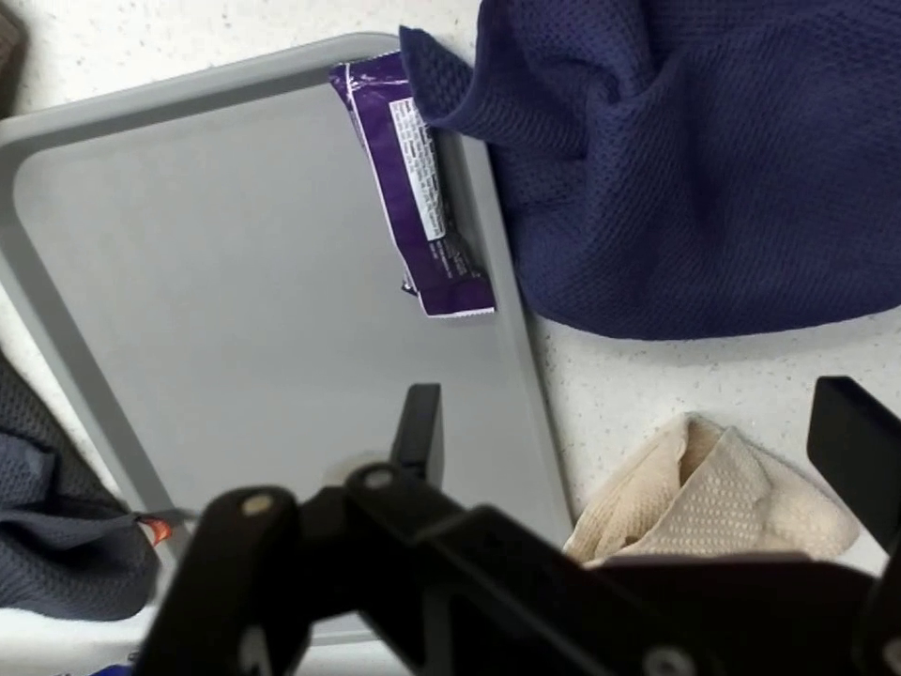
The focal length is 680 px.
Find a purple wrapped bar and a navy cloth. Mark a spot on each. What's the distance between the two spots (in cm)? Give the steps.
Purple wrapped bar: at (403, 189), depth: about 34.7 cm
Navy cloth: at (736, 189), depth: about 35.1 cm
Difference in the image plane: about 17.0 cm
Depth difference = 35.1 - 34.7 = 0.4 cm
Total distance = sqrt(difference in the image plane^2 + depth difference^2) = sqrt(17.0^2 + 0.4^2) = 17.0 cm
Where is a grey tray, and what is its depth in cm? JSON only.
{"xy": [248, 283], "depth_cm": 41.4}
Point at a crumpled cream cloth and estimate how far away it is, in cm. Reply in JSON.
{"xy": [717, 499], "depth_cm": 40.7}
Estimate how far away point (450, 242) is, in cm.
36.4
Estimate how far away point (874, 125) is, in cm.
32.4
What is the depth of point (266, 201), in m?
0.389
